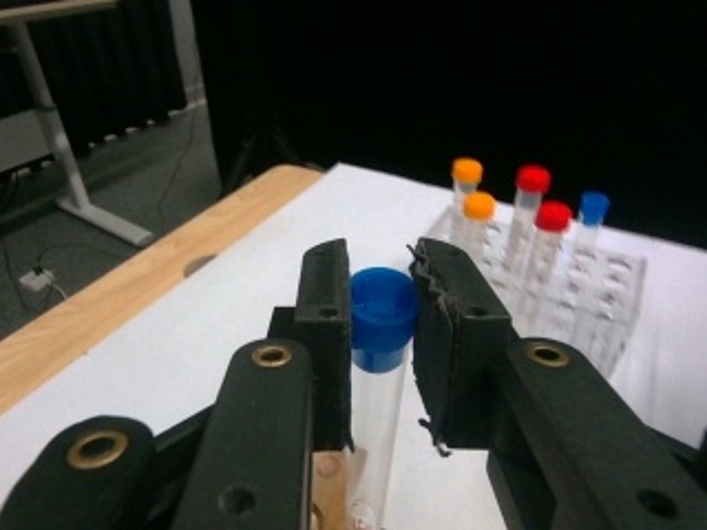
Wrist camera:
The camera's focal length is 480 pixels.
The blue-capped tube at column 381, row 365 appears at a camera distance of 9.6 cm.
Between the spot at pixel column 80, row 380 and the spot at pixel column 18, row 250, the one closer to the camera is the spot at pixel column 80, row 380.
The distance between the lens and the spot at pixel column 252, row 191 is 62.8 cm.
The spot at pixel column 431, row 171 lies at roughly 117.3 cm from the camera.
